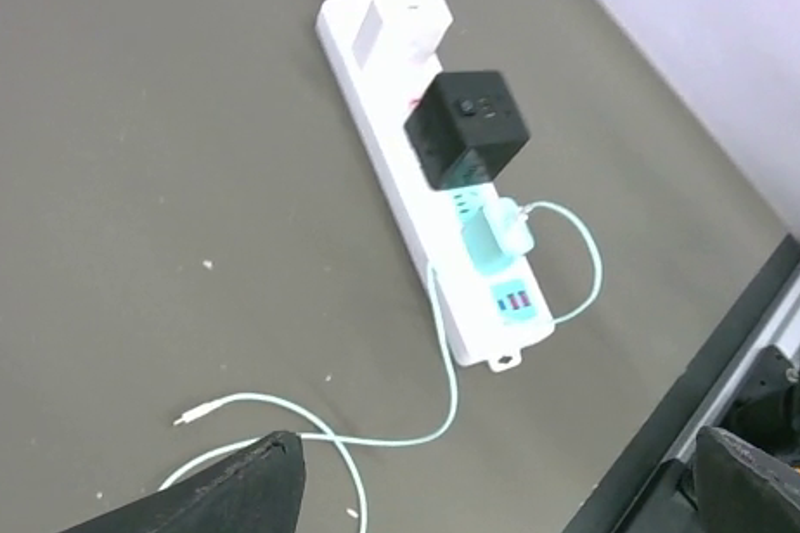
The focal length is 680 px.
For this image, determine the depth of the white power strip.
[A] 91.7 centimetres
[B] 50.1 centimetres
B

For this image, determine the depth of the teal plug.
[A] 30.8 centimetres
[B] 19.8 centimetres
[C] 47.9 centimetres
C

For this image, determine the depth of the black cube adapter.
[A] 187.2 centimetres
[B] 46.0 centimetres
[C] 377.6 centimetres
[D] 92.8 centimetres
B

